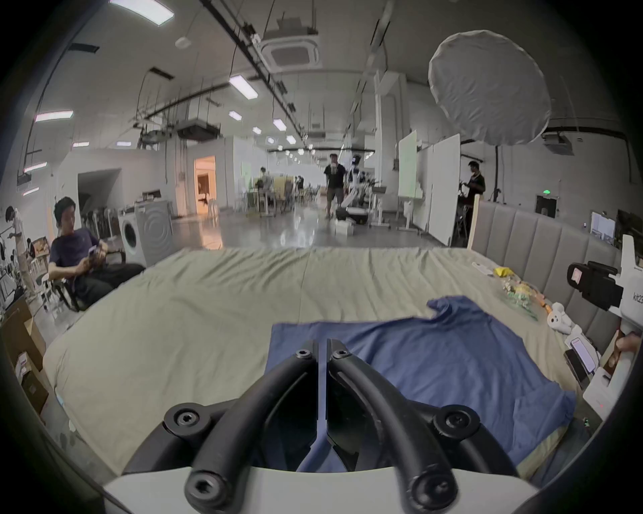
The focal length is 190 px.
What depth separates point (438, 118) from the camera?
486.7 centimetres

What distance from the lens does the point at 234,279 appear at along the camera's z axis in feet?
2.257

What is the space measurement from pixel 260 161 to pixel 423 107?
639.5 cm

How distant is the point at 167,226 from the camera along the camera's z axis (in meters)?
2.013

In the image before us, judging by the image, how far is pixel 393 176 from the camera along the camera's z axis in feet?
16.894

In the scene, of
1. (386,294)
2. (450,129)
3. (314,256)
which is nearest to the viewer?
(386,294)

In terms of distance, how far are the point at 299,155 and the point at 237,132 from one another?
8.866ft

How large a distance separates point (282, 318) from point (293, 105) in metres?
8.031

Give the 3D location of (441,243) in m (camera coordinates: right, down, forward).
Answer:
(2.032, -0.246, 2.831)

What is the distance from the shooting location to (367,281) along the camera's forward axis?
0.692 m

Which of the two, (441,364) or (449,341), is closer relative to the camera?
(441,364)

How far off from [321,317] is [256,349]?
191 millimetres

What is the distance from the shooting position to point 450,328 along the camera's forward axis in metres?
0.417

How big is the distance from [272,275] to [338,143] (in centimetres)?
758.0

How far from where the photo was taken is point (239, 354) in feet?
1.172

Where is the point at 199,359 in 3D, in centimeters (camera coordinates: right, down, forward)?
(-26.8, 22.4, 32.4)

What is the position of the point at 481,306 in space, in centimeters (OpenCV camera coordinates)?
(54.6, 16.7, 49.0)

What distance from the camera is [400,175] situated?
4.134m

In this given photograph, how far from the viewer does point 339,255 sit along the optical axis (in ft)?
3.128

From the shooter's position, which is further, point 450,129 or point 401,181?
point 450,129

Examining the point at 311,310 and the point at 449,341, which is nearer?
the point at 449,341

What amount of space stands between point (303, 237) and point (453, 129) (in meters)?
7.248

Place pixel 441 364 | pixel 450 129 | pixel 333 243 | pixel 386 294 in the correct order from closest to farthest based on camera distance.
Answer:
1. pixel 441 364
2. pixel 386 294
3. pixel 333 243
4. pixel 450 129
